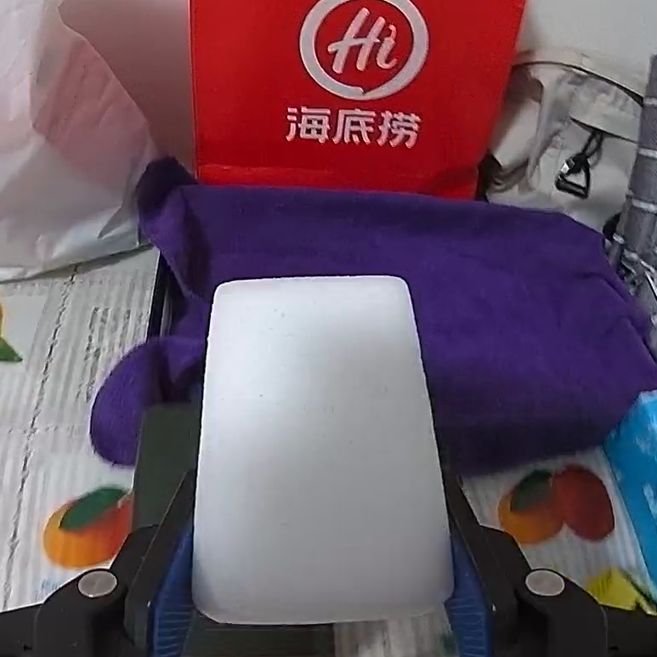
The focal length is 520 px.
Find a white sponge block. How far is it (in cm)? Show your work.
Position in the image: (320, 498)
Opposite edges: (199, 453), (436, 447)
Apparent size = √((436 − 199)² + (453 − 447)²) = 237 px
Actual size ≈ 4.8 cm
Depth = focal length × actual size ÷ apparent size = 520 × 4.8 ÷ 237 = 10.5 cm
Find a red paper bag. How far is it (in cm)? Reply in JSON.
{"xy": [358, 8], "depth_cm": 28.0}
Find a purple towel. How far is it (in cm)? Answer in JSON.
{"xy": [537, 356], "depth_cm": 34.3}
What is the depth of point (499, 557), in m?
0.084
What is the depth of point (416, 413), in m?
0.108
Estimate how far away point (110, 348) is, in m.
0.314
